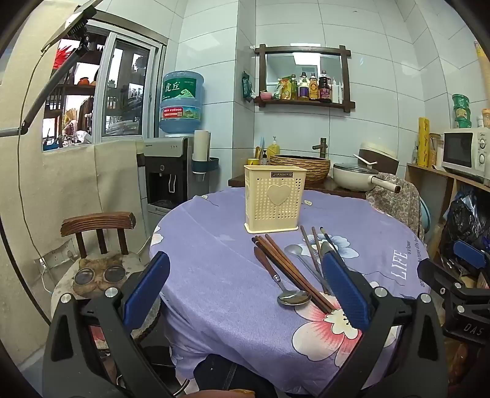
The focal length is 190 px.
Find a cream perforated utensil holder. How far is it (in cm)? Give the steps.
Position in the image: (273, 188)
Endpoints: (245, 199), (301, 199)
Span in pixels = 301 − 245 = 56 px
Actual span ≈ 13.5 cm
Depth = focal length × actual span ÷ span in pixels = 190 × 13.5 ÷ 56 = 45.8 cm
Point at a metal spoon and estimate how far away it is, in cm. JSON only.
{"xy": [290, 297], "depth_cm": 22.5}
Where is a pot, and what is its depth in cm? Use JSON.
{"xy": [352, 177], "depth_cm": 86.4}
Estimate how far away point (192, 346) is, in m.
0.227
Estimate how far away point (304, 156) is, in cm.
136.2
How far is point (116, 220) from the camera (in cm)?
45.6
